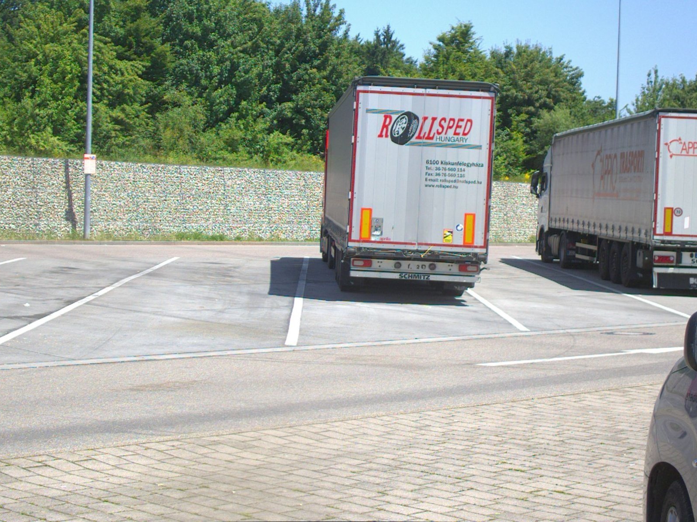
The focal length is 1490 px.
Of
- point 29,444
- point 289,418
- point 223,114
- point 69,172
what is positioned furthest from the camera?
point 223,114

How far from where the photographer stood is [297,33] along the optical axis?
5956cm

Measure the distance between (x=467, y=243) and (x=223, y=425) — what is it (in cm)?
1619

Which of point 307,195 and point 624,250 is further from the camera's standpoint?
point 307,195

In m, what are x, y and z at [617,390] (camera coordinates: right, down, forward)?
(2.31, 1.10, 12.85)

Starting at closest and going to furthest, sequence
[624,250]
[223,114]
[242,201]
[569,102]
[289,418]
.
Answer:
[289,418]
[624,250]
[242,201]
[223,114]
[569,102]

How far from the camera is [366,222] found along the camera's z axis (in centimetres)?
2682

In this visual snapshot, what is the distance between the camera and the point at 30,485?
7752 mm

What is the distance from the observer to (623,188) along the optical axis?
36681 mm

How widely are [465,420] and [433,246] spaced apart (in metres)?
16.2

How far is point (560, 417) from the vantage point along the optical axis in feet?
36.2

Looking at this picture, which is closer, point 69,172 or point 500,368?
point 500,368

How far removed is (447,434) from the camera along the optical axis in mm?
10041

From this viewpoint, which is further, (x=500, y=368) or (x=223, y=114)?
(x=223, y=114)

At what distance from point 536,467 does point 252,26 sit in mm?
51599

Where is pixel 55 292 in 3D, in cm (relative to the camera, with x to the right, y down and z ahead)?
(-508, 54, 2576)

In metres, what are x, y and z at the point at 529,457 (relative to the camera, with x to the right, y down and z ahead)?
(1.11, 1.20, 9.16)

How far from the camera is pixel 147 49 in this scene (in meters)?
55.0

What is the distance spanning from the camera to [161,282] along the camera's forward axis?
2919 centimetres

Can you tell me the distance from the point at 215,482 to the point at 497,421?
3228mm

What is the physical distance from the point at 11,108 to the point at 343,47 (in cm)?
1677

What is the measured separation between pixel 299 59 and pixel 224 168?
865 centimetres

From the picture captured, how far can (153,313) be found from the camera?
73.8 feet
